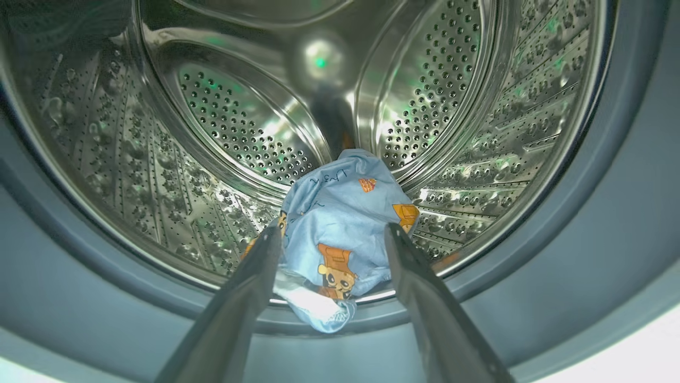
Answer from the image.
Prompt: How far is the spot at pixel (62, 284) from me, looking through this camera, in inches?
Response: 5.4 in

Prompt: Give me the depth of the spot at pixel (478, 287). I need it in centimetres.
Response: 18.3 cm

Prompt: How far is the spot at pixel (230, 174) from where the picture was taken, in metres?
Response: 0.467 m

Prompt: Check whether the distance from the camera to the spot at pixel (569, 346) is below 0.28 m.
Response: Yep

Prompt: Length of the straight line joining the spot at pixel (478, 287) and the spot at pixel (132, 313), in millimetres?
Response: 235 mm

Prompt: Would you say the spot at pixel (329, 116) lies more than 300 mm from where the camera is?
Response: Yep

